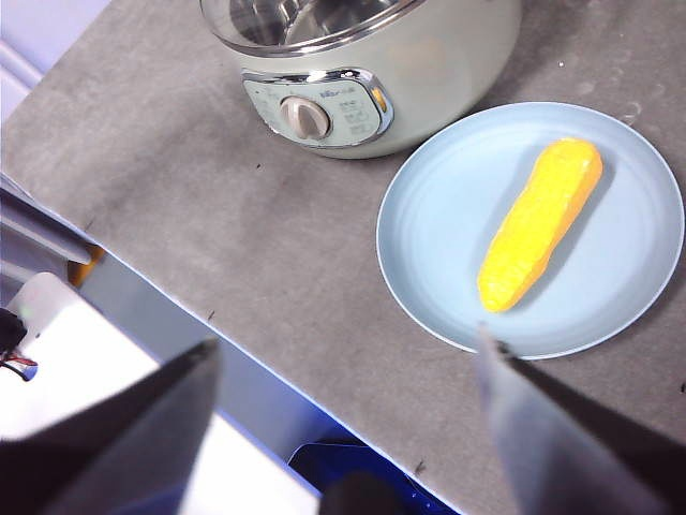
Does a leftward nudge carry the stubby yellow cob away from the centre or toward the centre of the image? Toward the centre
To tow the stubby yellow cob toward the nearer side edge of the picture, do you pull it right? Yes
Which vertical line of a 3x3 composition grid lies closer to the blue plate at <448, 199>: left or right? Right
